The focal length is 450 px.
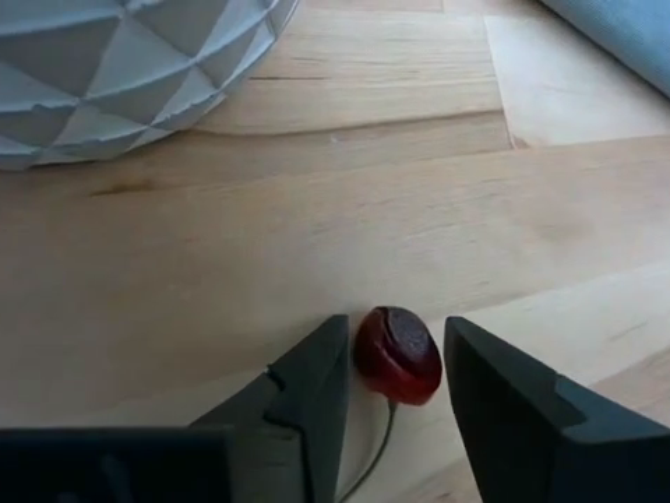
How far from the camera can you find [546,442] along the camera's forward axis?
59 mm

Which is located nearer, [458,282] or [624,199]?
[458,282]

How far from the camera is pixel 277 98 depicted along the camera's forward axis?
114 mm

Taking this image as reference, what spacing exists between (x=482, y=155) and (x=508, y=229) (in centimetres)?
2.3

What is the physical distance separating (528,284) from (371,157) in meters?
0.060

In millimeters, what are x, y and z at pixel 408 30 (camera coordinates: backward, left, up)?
(-129, -21, 64)

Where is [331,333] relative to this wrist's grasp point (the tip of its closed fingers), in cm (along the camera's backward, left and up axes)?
(1.5, 1.6, 0.3)

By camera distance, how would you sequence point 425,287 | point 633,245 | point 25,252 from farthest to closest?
point 633,245 → point 425,287 → point 25,252

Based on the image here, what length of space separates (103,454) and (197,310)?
0.068m

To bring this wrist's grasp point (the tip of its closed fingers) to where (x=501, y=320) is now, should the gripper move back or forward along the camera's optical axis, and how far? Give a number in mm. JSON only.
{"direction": "forward", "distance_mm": 19}

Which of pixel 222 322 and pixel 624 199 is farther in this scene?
pixel 624 199

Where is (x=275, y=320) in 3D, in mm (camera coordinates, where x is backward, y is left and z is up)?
(-107, 14, -16)

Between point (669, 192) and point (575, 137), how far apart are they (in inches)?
1.83

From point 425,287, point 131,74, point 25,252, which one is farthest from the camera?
point 425,287

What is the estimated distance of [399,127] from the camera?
0.409ft

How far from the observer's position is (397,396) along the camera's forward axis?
10.4 centimetres

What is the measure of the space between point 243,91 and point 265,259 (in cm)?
4.2

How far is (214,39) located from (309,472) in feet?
0.214

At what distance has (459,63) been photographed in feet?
0.439

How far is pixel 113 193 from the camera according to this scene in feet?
0.328

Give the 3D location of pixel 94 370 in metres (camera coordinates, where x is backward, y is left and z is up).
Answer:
(-0.095, 0.049, -0.025)

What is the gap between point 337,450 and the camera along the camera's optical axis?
0.275ft

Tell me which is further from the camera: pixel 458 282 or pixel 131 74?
pixel 458 282

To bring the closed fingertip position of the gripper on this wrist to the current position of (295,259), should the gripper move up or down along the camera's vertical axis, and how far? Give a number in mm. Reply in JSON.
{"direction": "up", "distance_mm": 18}

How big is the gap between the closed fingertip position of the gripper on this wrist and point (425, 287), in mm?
19

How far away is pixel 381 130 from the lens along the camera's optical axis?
0.123 metres

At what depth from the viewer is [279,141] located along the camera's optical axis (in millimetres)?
113
